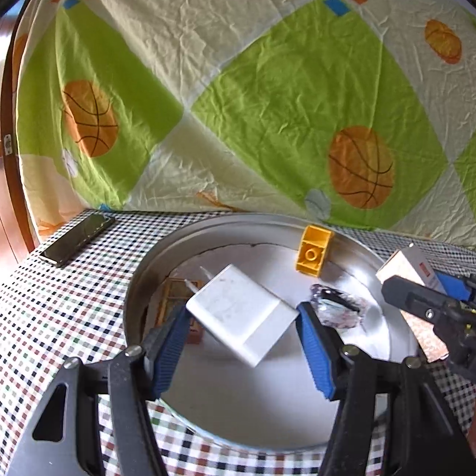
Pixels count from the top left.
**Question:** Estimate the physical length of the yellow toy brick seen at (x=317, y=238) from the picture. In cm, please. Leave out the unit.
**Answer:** 6.1

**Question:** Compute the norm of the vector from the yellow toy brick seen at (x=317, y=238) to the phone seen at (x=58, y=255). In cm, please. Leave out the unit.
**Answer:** 38.8

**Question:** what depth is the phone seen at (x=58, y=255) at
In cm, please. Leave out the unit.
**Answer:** 27.1

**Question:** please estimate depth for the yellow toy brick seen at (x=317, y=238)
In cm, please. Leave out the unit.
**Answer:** 26.2

